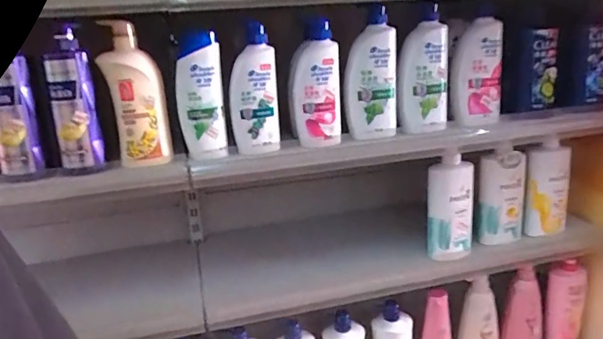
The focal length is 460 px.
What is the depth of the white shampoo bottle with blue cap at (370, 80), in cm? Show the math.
Opposite edges: (371, 5), (371, 139)
True size: about 24.2 cm
Apparent size = 139 - 5 = 134 px
Distance = focal length * true size / apparent size = 460 * 24.2 / 134 = 83.1 cm
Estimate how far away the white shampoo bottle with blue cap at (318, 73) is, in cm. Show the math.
Opposite edges: (312, 16), (317, 147)
True size: about 22.8 cm
Apparent size = sqrt((317 - 312)^2 + (147 - 16)^2) = 131 px
Distance = focal length * true size / apparent size = 460 * 22.8 / 131 = 80.1 cm
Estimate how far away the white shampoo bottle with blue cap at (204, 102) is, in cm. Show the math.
Opposite edges: (193, 30), (205, 159)
True size: about 21.3 cm
Apparent size = sqrt((205 - 193)^2 + (159 - 30)^2) = 130 px
Distance = focal length * true size / apparent size = 460 * 21.3 / 130 = 75.4 cm
